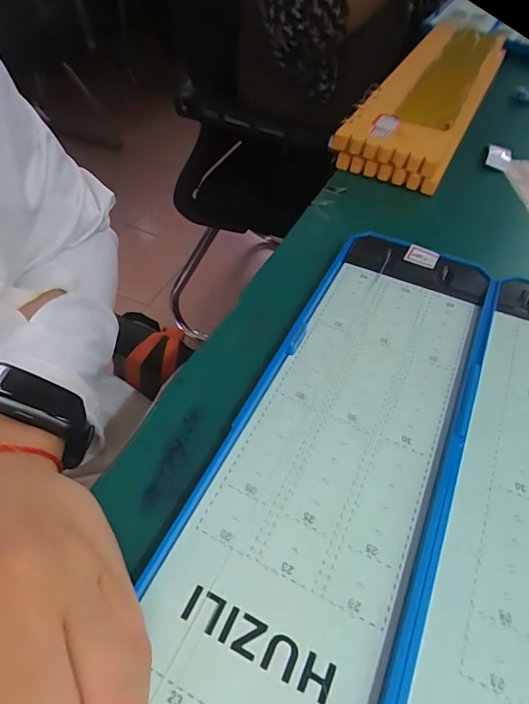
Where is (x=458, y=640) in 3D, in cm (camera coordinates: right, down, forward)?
(6.4, 9.6, 14.2)

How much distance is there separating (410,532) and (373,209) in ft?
0.765

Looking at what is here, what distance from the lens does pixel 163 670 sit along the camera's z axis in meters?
0.135

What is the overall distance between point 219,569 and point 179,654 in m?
0.027

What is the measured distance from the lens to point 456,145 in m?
0.348

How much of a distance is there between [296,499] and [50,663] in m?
0.095

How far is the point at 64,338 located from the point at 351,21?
0.558m

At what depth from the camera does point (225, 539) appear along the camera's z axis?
160 millimetres

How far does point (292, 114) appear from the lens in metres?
0.710

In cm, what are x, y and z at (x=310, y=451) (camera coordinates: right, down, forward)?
(2.0, 4.3, 18.4)

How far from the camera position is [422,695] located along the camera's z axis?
132 millimetres

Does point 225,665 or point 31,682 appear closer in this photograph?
point 31,682

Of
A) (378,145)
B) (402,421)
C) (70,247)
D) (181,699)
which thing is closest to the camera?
(181,699)

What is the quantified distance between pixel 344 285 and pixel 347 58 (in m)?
0.512

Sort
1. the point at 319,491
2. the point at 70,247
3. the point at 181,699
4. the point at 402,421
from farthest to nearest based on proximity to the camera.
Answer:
the point at 70,247, the point at 402,421, the point at 319,491, the point at 181,699

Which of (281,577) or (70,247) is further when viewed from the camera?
(70,247)

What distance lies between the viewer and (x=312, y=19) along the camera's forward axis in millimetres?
561

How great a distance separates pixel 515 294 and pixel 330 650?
0.203 metres

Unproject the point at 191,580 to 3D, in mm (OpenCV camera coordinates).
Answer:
(-26, 81, 151)

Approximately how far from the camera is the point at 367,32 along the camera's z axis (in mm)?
583

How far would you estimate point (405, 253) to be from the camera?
0.845ft

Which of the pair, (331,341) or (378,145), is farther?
(378,145)

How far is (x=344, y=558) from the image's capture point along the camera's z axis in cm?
15.8
